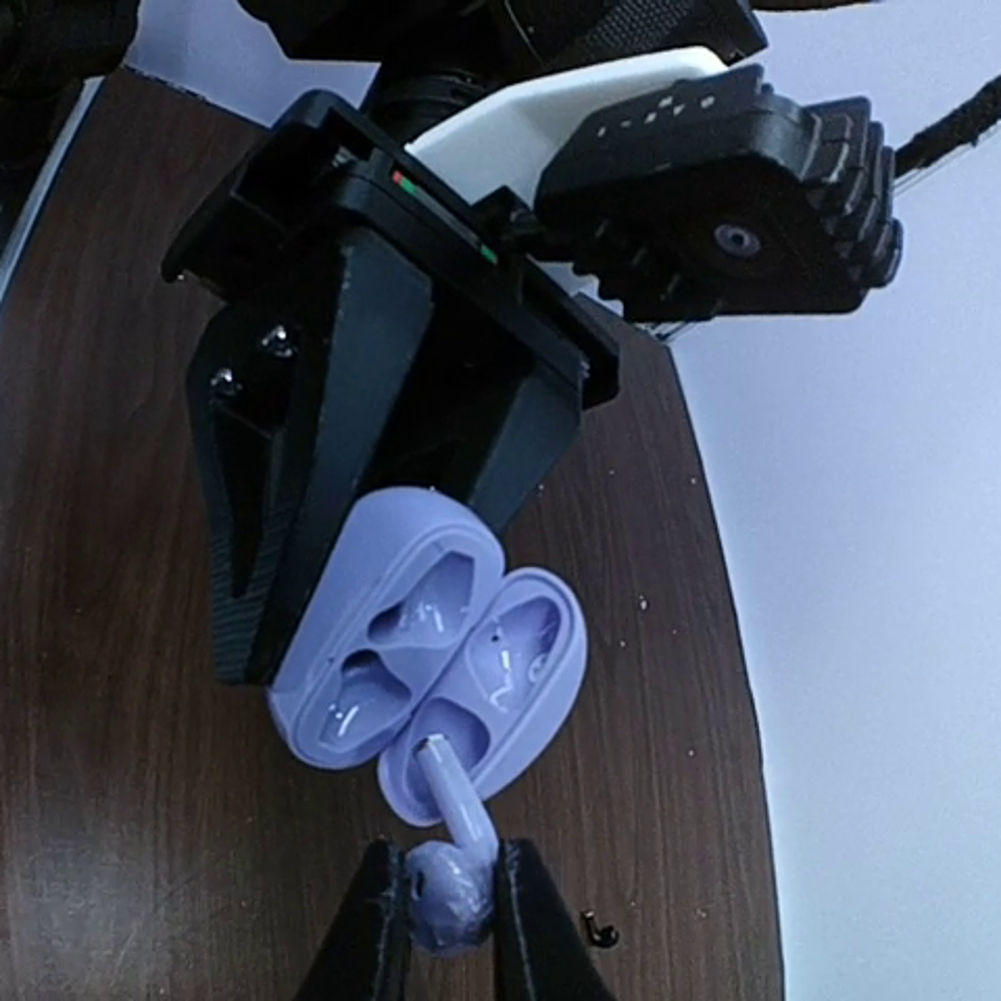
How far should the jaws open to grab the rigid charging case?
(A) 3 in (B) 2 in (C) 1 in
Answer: B
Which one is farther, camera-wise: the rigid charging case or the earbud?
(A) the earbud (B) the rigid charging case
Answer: B
